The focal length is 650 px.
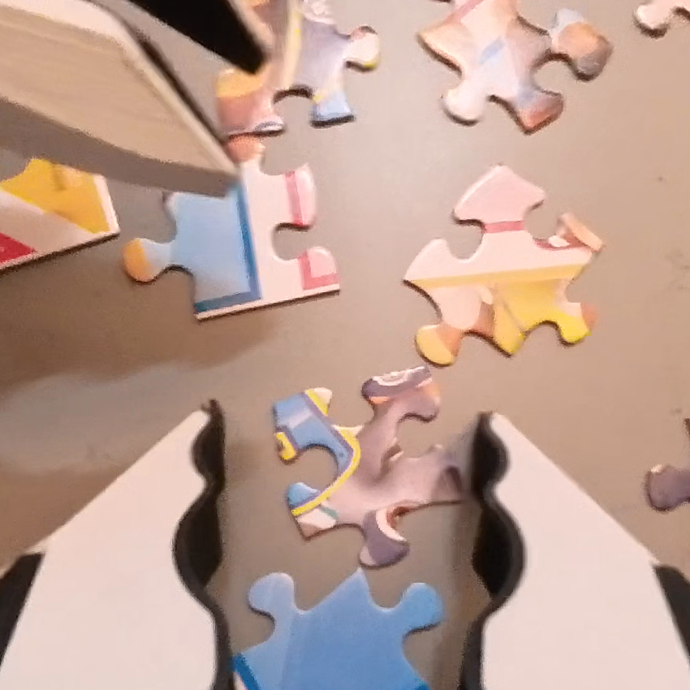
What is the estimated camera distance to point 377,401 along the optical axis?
0.156 metres

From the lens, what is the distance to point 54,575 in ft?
0.274

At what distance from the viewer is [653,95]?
0.181 metres

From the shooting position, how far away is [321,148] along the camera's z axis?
0.177 metres

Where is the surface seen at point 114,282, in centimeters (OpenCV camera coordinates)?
(-5.6, -1.3, 16.6)

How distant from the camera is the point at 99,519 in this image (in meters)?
0.095

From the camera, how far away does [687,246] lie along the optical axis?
0.554ft

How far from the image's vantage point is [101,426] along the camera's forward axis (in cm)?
15.5

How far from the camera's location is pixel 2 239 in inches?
6.62

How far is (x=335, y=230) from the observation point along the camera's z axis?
0.171 metres
